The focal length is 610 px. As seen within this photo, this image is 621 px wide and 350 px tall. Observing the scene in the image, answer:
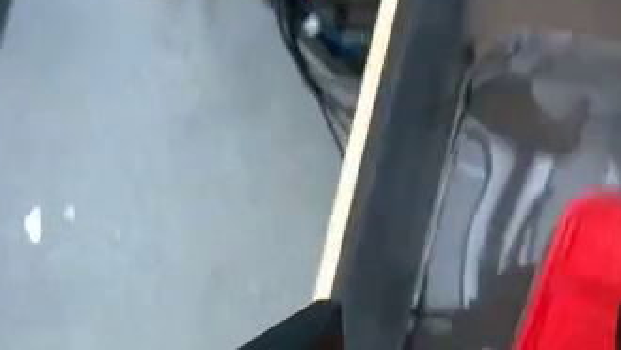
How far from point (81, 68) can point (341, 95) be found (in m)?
0.686

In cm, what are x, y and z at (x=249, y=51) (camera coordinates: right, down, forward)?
(-11.2, -23.8, 125.8)

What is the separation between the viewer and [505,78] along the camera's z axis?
248 millimetres

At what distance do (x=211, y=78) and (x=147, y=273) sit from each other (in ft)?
1.316

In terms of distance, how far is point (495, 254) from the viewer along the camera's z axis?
236 millimetres

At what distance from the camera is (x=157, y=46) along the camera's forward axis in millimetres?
1329

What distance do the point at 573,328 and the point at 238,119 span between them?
112.0 centimetres

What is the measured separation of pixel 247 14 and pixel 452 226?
1098 millimetres

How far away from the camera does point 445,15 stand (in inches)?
8.55

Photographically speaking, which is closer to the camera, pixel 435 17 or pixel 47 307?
pixel 435 17

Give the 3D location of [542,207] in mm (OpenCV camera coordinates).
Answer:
(93, 13, 233)

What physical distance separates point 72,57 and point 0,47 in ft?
0.582

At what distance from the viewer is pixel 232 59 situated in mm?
1267

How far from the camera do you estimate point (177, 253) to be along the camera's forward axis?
1.228 meters

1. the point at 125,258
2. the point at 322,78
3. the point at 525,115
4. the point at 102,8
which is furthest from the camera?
the point at 102,8

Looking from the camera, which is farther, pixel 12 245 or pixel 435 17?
pixel 12 245

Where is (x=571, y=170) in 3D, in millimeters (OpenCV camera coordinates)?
(105, -3, 232)

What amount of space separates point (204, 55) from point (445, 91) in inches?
43.01

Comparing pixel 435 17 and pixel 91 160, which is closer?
pixel 435 17

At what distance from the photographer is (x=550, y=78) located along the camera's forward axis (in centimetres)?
24.2

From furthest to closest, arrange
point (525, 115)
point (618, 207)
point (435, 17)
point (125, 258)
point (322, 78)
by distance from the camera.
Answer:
point (125, 258), point (322, 78), point (525, 115), point (435, 17), point (618, 207)

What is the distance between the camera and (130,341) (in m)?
1.227

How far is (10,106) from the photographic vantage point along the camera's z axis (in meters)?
1.420
